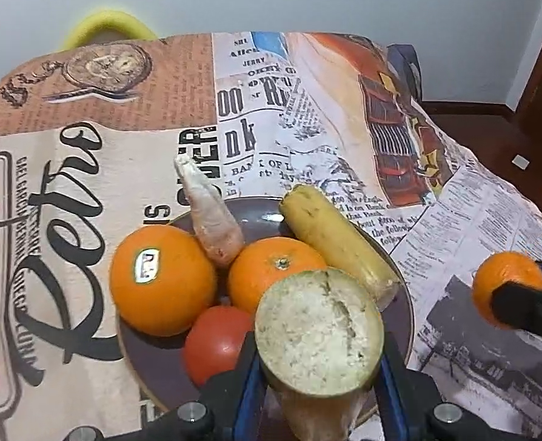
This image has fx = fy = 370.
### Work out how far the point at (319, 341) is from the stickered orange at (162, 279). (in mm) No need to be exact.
121 mm

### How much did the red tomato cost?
Can't tell from the photo.

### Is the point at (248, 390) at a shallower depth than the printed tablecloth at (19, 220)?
Yes

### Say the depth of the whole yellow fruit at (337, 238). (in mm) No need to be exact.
242 mm

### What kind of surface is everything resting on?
Everything rests on a surface covered with a cloth printed with words and pictures.

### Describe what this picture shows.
A dark gripper holds a pale, round-ended item over a plate of produce, on a cloth printed with lettering and pictures.

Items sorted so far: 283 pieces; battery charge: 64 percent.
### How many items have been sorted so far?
So far, 283 pieces have been sorted.

